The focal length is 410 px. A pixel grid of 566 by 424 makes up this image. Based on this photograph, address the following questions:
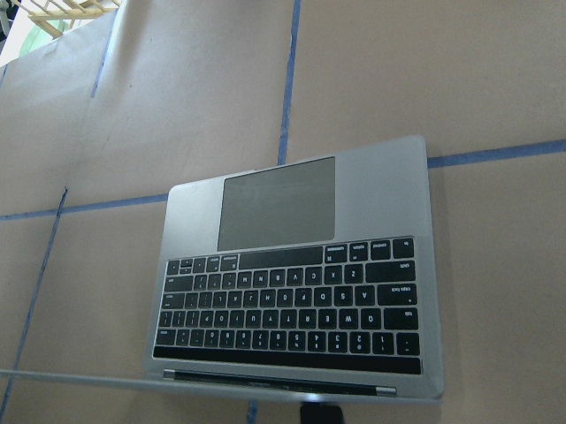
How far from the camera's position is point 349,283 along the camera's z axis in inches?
13.80

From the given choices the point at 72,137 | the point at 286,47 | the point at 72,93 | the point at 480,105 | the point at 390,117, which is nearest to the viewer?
the point at 480,105

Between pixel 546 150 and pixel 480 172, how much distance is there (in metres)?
0.048

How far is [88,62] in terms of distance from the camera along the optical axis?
75.6cm

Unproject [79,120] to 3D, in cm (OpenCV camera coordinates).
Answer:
(-35.2, -15.5, 70.1)

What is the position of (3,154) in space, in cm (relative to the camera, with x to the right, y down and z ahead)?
(-56.2, -11.3, 81.5)

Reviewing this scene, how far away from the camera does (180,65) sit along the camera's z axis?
60.1 cm

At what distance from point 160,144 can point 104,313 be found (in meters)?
0.232

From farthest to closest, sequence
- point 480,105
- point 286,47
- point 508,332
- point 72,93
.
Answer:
point 72,93, point 286,47, point 480,105, point 508,332

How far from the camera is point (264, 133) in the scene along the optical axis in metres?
0.470

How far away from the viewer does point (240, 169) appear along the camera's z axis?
472 millimetres

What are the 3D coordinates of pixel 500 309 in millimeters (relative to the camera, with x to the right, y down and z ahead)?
(156, 71, 295)

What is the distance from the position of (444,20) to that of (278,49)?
196 millimetres

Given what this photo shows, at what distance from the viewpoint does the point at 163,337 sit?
0.435 meters

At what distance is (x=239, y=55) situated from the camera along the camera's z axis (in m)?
0.542

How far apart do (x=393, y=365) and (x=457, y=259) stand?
96 millimetres

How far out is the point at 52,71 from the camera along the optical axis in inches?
32.50

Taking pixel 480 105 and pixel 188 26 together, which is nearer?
pixel 480 105

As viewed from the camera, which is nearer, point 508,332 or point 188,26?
point 508,332

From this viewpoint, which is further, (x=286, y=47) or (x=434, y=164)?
(x=286, y=47)

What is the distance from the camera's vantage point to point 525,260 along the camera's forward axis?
297 millimetres

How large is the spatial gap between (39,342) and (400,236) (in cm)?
50.6

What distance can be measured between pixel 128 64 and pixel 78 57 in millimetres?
180
